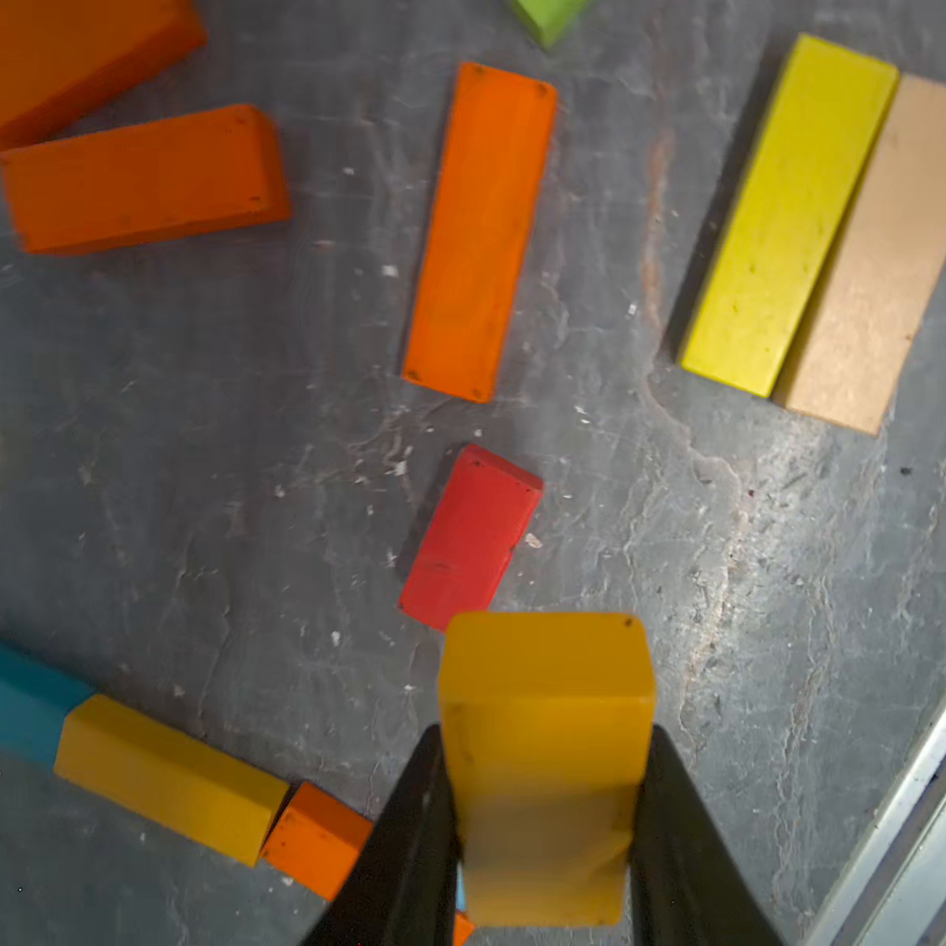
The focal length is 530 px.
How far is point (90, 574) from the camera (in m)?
0.21
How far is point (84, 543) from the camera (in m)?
0.21
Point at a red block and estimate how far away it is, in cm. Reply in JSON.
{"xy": [469, 537], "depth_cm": 17.7}
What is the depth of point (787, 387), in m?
0.16
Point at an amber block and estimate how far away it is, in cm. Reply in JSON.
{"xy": [546, 680], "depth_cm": 7.2}
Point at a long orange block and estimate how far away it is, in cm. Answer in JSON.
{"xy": [477, 229], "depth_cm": 15.9}
